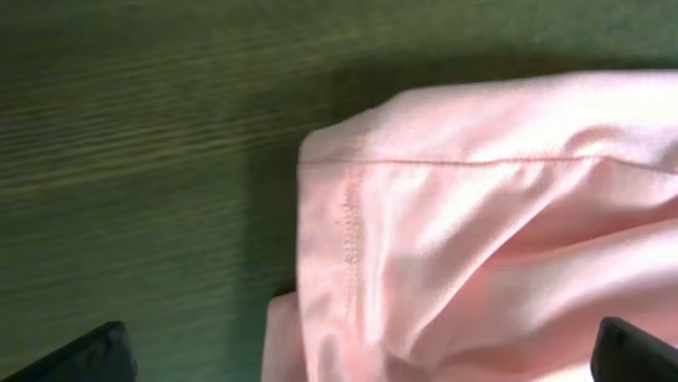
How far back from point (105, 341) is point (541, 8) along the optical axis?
approximately 7.1 cm
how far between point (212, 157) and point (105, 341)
approximately 8.8 cm
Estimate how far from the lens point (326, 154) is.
approximately 15.0 cm
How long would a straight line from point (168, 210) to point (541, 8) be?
approximately 14.8 cm
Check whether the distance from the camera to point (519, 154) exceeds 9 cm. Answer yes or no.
yes
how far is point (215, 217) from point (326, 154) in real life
approximately 4.9 cm
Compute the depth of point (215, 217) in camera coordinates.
approximately 17.1 cm
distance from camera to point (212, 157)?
approximately 16.8 cm
